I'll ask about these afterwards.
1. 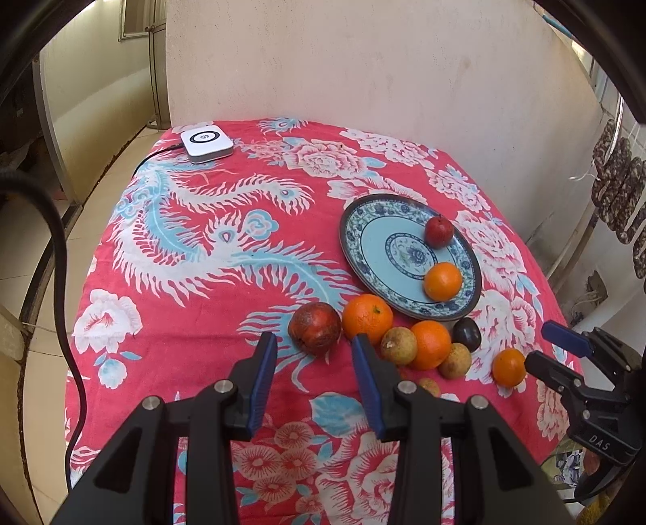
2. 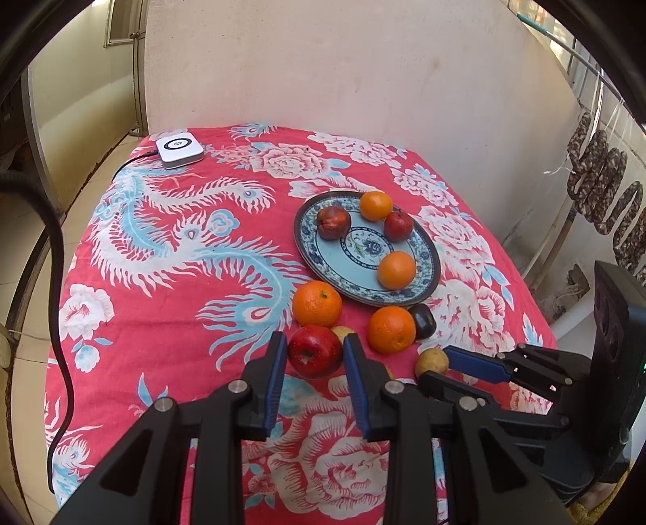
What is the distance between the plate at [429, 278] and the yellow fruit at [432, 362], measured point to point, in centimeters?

9.2

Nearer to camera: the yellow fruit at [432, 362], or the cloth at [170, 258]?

yellow fruit

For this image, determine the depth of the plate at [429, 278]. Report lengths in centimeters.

21.7

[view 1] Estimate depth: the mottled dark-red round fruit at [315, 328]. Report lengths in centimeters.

13.6

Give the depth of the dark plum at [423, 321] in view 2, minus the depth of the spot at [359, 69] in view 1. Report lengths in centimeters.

-12.5

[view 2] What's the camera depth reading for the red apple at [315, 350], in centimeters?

11.9

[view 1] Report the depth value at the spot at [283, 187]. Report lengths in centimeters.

25.3

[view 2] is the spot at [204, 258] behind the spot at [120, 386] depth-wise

yes

